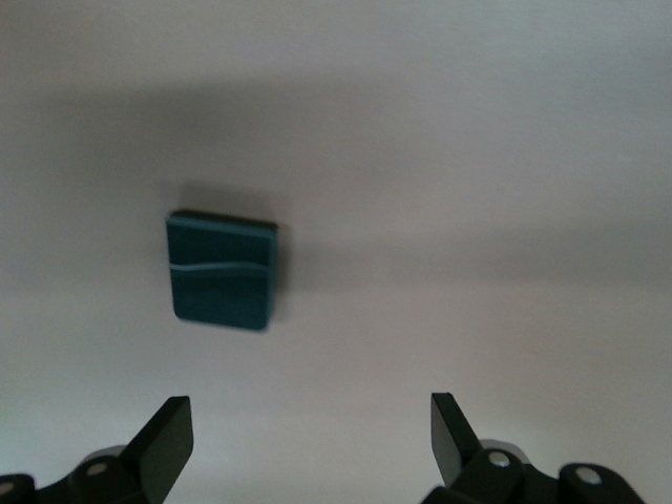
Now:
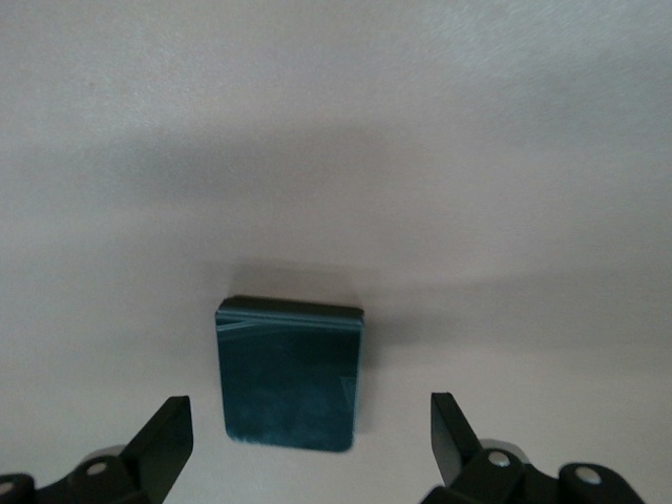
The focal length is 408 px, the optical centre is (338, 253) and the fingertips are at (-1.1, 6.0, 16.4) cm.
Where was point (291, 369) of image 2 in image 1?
[222, 266]
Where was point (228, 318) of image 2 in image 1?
[177, 226]
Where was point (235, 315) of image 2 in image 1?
[182, 224]
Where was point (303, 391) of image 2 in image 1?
[230, 282]
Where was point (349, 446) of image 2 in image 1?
[265, 328]
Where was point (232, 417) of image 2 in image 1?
[179, 302]
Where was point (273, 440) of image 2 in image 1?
[209, 319]
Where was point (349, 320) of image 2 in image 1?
[263, 231]
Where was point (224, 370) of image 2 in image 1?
[173, 265]
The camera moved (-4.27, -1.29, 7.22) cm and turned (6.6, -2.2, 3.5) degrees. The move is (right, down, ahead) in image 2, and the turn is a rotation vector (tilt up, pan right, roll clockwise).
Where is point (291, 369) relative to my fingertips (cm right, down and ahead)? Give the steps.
Match in image 1: (222, 266)
Lens distortion: small
Corrected for the turn = (222, 266) rotated by (-6.6, 2.2, -3.5) degrees = (240, 320)
Disparity in x = 240 - 291 = -51 px
Pixels from centre = 240 - 338 = -98 px
Depth = (focal length * move right - pixels from centre * move ahead) / disparity = (408 * (-4.27) - (-98) * 7.22) / (-51) = (-1742.16 - (-707.56)) / (-51) = -1034.6 / (-51) = 20.3 cm
Right of the camera = (x - centre x) * depth / focal length = (291 - 338) * 20.3 / 408 = -2.3 cm
Down from the camera = (y - centre y) * depth / focal length = (369 - 253) * 20.3 / 408 = 5.8 cm
From the fingertips = (right, down, depth) - fingertips = (-2.3, 5.8, 20.3) - (-1.1, 6.0, 16.4) = (-1.2, -0.2, 3.9) cm
Between the fingers? no
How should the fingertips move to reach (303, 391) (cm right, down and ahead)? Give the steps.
Match in image 1: (230, 282)
Lens distortion: small
Corrected for the turn = (230, 282) rotated by (-6.6, 2.2, -3.5) degrees = (248, 335)
Disparity in y = 335 - 391 = -56 px
Pixels from centre = 335 - 253 = 82 px
Depth = (focal length * move down - pixels from centre * move ahead) / disparity = (408 * (-1.29) - 82 * 7.22) / (-56) = (-526.32 - 592.04) / (-56) = -1118.36 / (-56) = 20.0 cm
Right of the camera = (x - centre x) * depth / focal length = (303 - 338) * 20.0 / 408 = -1.7 cm
Down from the camera = (y - centre y) * depth / focal length = (391 - 253) * 20.0 / 408 = 6.8 cm
From the fingertips = (right, down, depth) - fingertips = (-1.7, 6.8, 20.0) - (-1.1, 6.0, 16.4) = (-0.6, 0.8, 3.6) cm
Between the fingers? no
